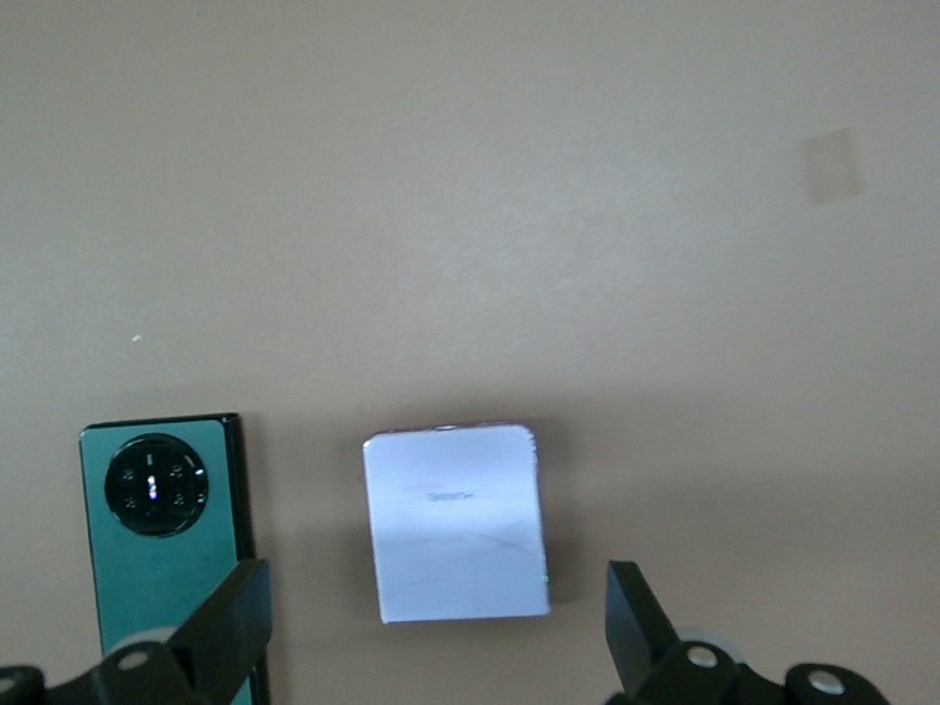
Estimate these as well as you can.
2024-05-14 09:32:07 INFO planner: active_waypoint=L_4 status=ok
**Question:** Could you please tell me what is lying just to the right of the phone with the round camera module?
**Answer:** A pale lilac, squarish device.

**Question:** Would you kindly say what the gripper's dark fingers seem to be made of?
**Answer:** Black plastic or metal, it seems.

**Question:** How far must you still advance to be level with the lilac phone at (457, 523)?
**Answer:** 8.3 centimetres

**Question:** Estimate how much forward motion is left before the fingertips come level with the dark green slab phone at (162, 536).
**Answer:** 8.9 centimetres

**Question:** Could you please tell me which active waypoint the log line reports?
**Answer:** The log line reports the active waypoint as L_4.

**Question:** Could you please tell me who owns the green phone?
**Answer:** The photo can't show who owns it.

